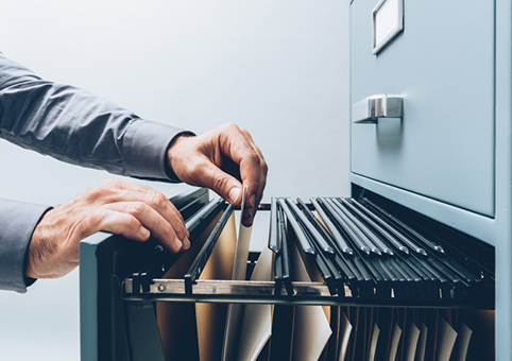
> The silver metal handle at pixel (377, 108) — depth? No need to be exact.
Roughly 65 centimetres
